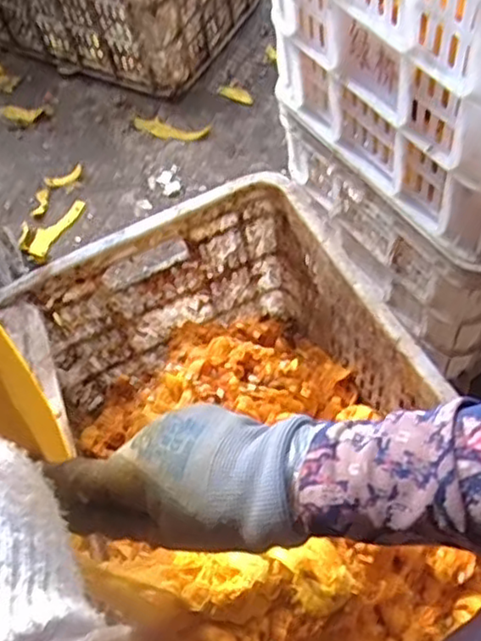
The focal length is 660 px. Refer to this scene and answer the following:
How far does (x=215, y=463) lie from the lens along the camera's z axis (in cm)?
34.2

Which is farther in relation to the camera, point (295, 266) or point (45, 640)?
point (295, 266)

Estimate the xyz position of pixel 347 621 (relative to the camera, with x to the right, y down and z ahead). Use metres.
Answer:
(0.086, 0.243, 0.508)

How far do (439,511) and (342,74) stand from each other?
0.46 metres

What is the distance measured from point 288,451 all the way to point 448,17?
0.33m

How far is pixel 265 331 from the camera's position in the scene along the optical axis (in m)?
0.90

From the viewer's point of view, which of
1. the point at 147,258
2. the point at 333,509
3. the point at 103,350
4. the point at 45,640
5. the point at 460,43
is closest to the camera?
the point at 45,640

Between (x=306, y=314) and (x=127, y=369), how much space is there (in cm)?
24.4

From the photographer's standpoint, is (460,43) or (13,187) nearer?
(460,43)

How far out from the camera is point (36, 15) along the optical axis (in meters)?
1.25

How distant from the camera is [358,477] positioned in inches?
12.62

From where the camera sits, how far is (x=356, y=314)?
2.190 ft

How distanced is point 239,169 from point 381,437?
2.769 feet

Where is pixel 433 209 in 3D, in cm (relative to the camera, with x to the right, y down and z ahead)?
(18.6, -10.6, 62.4)

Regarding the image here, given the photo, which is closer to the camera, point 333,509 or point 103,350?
point 333,509

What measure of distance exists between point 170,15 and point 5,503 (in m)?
1.07

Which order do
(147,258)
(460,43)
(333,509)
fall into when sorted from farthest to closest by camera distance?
(147,258)
(460,43)
(333,509)

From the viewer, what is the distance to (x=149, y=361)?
0.88 m

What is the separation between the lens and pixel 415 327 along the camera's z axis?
0.80m

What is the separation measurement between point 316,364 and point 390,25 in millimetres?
435

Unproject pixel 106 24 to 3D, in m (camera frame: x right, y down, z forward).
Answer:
(-0.219, -0.491, 1.164)

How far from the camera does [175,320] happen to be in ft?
2.76

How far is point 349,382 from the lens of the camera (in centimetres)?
80.0
